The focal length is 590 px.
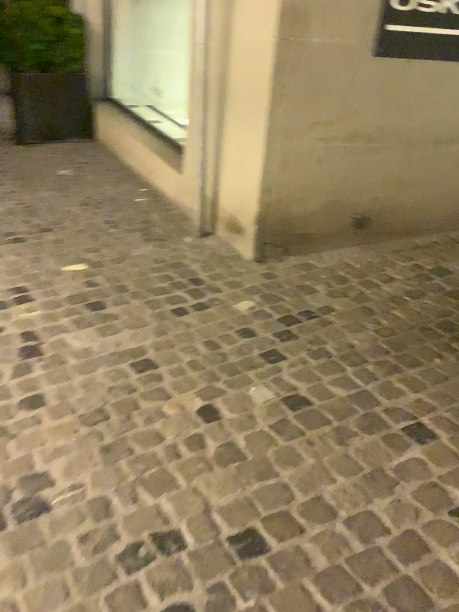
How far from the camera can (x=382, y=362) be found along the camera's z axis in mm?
2226

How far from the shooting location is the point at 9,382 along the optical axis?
83.0 inches

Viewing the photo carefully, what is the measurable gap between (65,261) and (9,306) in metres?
0.52

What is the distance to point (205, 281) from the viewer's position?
2.86 m

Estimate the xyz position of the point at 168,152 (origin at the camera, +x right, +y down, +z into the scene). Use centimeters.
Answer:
(-45, -115, 441)

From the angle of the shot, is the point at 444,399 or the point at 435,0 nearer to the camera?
the point at 444,399

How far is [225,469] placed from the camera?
171 centimetres

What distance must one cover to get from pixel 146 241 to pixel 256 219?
2.26ft

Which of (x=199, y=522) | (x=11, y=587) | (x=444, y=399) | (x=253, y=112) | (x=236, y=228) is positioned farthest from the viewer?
(x=236, y=228)

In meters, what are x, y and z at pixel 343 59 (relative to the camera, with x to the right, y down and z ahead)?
(0.53, -1.14, 2.72)

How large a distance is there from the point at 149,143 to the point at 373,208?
2194 millimetres

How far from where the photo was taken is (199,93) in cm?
328

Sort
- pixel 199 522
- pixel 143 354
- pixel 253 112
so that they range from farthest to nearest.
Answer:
pixel 253 112
pixel 143 354
pixel 199 522

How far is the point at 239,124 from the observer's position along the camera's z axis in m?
2.98

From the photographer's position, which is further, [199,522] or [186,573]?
[199,522]

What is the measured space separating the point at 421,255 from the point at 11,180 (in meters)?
3.02

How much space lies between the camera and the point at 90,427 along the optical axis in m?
1.87

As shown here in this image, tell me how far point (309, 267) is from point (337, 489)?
1530 millimetres

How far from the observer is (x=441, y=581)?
139 centimetres

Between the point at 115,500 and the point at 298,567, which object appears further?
the point at 115,500

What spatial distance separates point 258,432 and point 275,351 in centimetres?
49

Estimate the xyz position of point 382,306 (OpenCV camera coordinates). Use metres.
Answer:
(0.68, 0.00, 2.61)

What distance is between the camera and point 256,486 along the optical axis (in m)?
1.66
